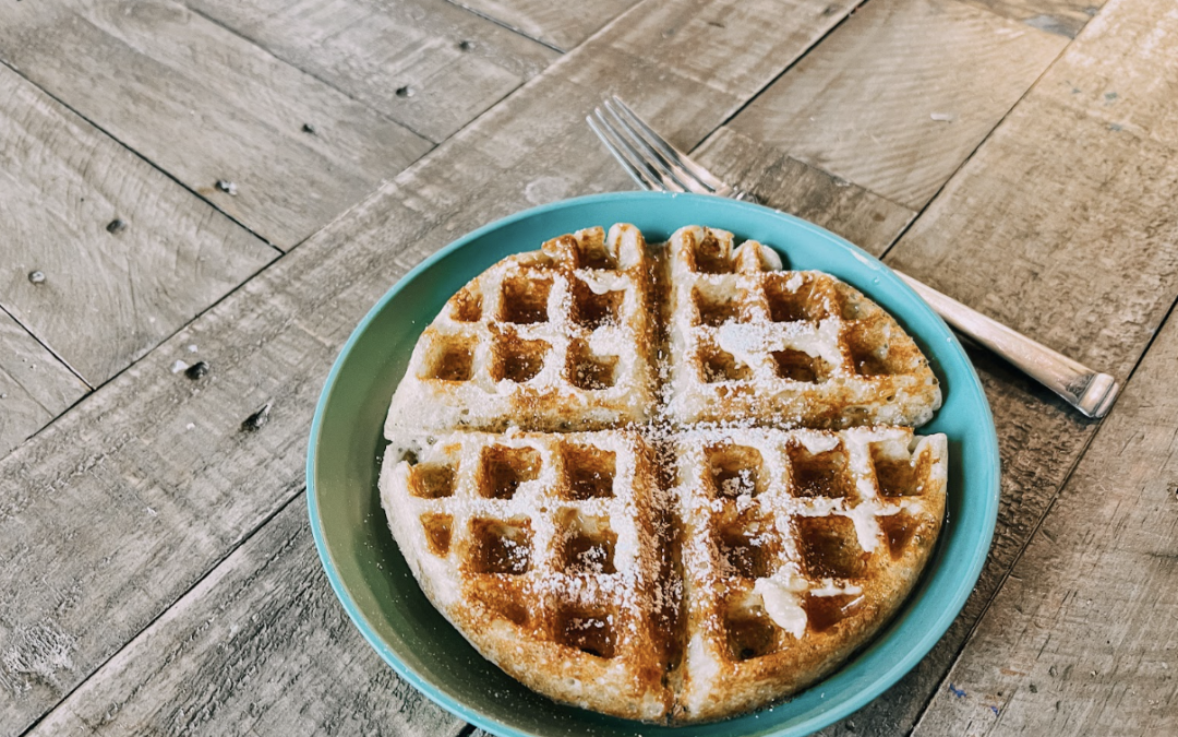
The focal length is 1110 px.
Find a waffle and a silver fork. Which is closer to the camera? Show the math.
Waffle: at (663, 471), depth ≈ 33.5 cm
Silver fork: at (962, 318), depth ≈ 36.9 cm
Compare the depths: 33.5 < 36.9
Closer to the camera: waffle
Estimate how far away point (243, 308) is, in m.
0.41
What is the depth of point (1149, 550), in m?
0.33
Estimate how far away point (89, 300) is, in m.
0.41
